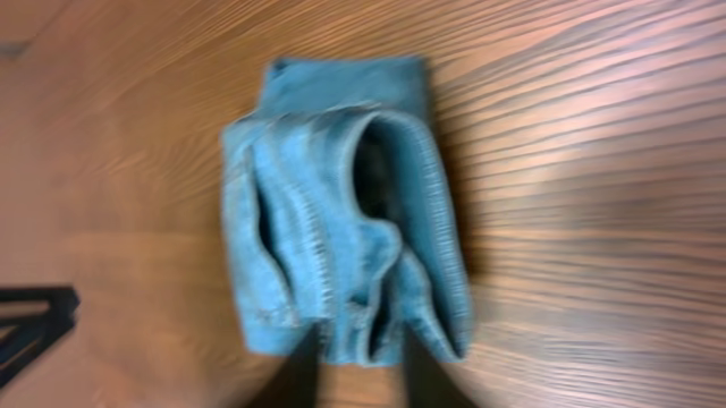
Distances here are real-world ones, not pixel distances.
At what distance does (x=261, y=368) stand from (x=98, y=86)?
1.638 feet

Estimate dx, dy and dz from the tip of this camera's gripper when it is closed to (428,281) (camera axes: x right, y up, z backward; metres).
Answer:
(0.043, -0.015, -0.137)

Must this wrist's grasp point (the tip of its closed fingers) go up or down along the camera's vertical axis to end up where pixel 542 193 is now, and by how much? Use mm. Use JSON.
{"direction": "up", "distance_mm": 41}

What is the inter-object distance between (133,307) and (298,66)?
559 mm

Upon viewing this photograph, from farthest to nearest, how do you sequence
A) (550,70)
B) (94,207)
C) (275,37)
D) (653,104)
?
(94,207)
(275,37)
(550,70)
(653,104)

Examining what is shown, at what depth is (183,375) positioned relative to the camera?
1.877ft

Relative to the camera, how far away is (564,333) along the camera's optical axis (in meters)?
0.239

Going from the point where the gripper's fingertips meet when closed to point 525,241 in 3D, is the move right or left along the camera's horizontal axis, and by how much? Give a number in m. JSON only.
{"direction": "right", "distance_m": 0.110}

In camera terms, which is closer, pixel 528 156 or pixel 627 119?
pixel 627 119

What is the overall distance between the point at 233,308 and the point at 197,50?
0.308 metres

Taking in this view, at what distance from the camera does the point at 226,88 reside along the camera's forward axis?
393mm

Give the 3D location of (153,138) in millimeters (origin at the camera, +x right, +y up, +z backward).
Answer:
(-281, 87, -499)

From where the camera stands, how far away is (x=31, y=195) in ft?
2.909

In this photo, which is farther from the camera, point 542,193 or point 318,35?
point 318,35

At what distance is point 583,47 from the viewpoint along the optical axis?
0.207m

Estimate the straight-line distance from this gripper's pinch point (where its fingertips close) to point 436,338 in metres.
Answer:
0.150

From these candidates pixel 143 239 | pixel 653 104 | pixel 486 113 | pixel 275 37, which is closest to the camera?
pixel 653 104

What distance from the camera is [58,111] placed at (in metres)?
0.690

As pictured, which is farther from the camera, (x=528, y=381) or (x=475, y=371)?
(x=475, y=371)

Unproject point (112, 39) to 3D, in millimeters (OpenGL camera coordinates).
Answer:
(-352, 234, -520)

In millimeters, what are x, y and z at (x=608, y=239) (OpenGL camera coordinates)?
(147, -22, -216)

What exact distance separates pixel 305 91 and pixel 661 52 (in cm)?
23.5

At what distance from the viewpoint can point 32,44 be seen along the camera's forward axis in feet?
2.322

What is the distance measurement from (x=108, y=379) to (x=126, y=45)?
694 mm

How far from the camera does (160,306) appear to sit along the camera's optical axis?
22.65 inches

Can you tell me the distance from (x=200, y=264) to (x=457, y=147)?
37.8cm

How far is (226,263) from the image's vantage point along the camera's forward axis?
1.469ft
